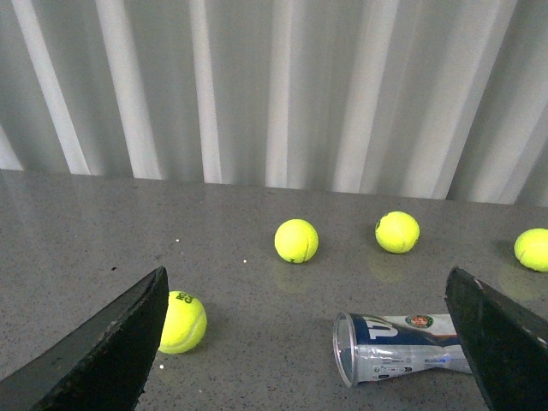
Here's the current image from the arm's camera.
Which lies at a shorter distance from the camera: the spot at (299, 373) or the spot at (134, 271)?
spot at (299, 373)

Which lies at a shorter distance from the camera: the spot at (22, 92) or the spot at (297, 283)?
spot at (297, 283)

Which lies at a shorter distance from the camera: the spot at (237, 390) or the spot at (50, 290)?
spot at (237, 390)

The spot at (92, 16) — depth? [centimeters]
59.2

Straight-line distance, the spot at (299, 373) to the spot at (50, 290)? [centimeters]
35.1

